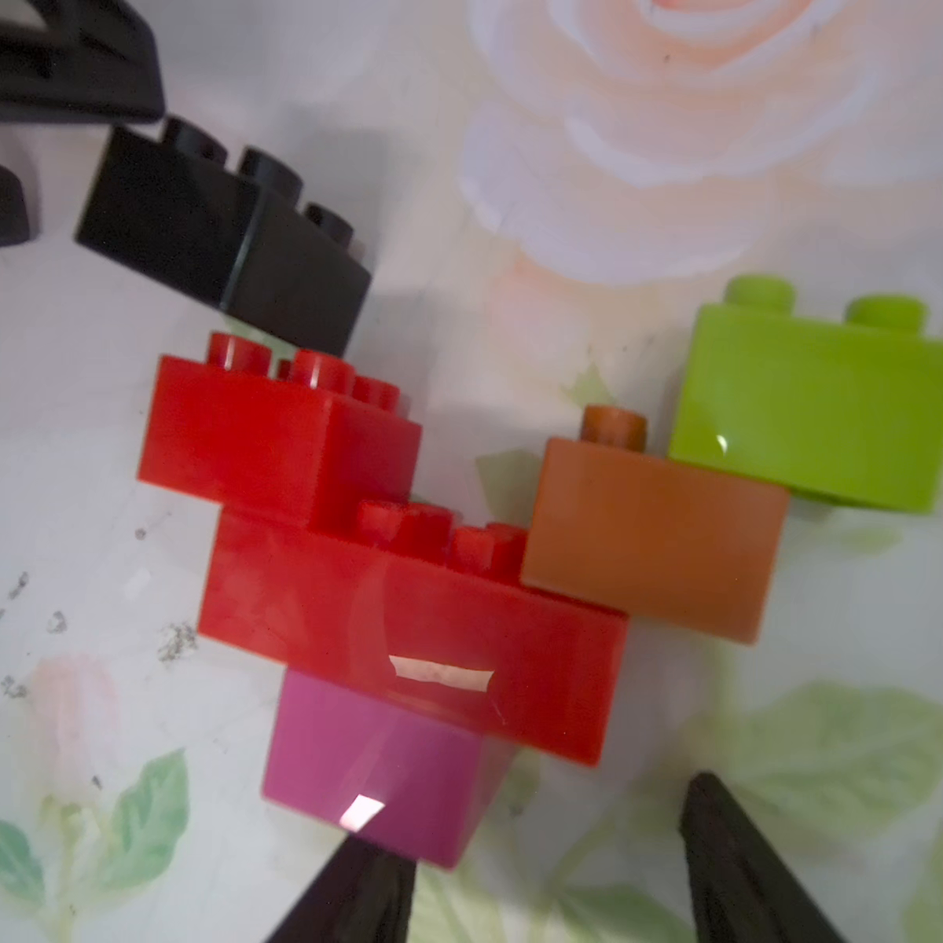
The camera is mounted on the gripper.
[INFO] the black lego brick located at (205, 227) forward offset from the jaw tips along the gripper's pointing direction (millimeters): 28
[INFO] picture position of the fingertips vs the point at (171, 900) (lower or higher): higher
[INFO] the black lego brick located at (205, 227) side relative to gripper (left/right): left
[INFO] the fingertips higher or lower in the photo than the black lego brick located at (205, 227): lower
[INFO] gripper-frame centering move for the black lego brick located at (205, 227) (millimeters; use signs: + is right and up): -55, 86
